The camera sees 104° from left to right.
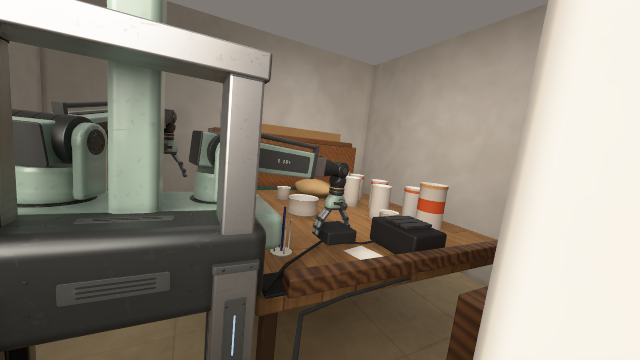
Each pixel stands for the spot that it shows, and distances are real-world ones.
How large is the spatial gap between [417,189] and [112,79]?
1.600 metres

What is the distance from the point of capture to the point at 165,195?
666 mm

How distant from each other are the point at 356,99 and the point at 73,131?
3.764m

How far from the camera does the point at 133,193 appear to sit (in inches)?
18.51

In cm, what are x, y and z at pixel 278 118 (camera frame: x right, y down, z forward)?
(-56.4, -83.6, 341.1)

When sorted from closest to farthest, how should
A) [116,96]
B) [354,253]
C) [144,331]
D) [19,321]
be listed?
[19,321] → [116,96] → [354,253] → [144,331]

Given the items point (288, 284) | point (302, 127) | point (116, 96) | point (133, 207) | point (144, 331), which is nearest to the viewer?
point (116, 96)

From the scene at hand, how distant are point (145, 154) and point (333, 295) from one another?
661 mm

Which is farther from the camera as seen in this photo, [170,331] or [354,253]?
[170,331]

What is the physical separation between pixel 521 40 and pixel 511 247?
9.949 ft

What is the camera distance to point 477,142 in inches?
99.15

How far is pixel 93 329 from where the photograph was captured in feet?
1.255

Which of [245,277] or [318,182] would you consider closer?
[245,277]

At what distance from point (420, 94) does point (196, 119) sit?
108.60 inches

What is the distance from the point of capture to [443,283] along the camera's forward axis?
2365mm

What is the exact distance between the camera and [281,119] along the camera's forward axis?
3433 millimetres

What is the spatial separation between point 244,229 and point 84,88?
313.7 centimetres

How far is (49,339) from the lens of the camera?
1.186 ft

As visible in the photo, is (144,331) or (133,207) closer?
(133,207)

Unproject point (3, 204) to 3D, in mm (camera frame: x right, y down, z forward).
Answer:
(-458, 35, 363)

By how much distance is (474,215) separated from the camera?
252.3 cm

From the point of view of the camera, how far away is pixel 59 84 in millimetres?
2397

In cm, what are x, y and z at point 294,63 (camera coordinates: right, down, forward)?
(-34.4, -157.2, 338.5)
